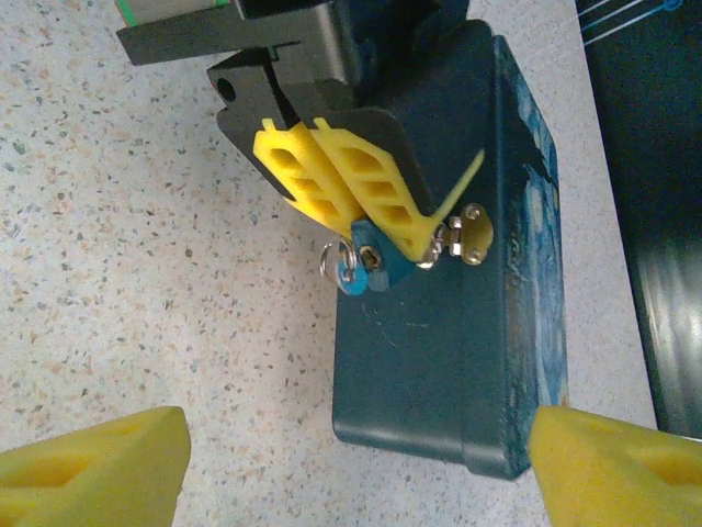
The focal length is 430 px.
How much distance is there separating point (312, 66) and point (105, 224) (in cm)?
12.7

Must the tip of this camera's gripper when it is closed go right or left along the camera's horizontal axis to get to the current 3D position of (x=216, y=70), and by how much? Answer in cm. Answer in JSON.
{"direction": "left", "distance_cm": 3.5}

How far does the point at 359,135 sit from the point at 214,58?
15.0 cm

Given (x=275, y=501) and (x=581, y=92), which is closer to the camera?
(x=275, y=501)

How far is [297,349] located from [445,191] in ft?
0.433

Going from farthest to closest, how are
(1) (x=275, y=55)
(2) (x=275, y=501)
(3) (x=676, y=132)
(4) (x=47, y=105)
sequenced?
(3) (x=676, y=132)
(2) (x=275, y=501)
(4) (x=47, y=105)
(1) (x=275, y=55)

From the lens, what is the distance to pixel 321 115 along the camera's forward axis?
95 millimetres

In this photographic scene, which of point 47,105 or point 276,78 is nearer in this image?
point 276,78

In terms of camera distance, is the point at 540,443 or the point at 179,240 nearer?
the point at 540,443

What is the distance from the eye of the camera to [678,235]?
49.8 cm

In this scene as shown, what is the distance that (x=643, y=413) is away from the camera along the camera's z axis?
1.643 ft

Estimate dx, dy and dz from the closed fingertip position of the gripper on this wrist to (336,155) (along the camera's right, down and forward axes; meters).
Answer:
(-0.005, -0.063, 0.014)

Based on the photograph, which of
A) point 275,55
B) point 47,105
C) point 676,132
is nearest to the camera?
point 275,55

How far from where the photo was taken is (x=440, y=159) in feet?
0.352

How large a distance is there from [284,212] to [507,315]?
12.4 cm

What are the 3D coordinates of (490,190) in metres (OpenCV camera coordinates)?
(0.051, -0.029, 0.159)

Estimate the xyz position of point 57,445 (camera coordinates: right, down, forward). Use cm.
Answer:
(-5.1, 3.1, 7.4)

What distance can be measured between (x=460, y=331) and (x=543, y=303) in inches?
2.28

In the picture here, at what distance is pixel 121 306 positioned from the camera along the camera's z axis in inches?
6.70

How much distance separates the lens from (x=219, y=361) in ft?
0.632

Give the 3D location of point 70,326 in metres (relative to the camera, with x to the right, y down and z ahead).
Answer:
(-0.105, 0.022, 0.159)

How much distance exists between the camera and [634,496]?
6.1cm

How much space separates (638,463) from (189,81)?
0.214 m

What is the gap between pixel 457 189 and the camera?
121mm

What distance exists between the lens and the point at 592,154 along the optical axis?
493mm

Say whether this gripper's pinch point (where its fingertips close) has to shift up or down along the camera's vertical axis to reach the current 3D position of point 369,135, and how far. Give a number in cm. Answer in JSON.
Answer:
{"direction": "up", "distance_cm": 6.4}

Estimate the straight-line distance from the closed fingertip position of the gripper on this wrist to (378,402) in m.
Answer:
0.082
